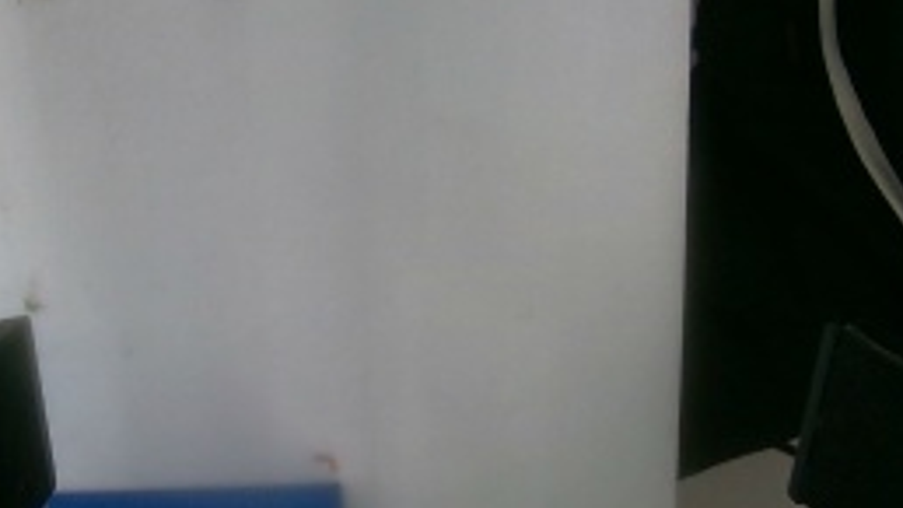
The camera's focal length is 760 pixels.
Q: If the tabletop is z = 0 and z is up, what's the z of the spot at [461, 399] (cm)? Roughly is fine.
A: 0
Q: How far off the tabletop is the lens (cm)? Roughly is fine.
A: 29
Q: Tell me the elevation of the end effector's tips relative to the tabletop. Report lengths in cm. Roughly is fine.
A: 18
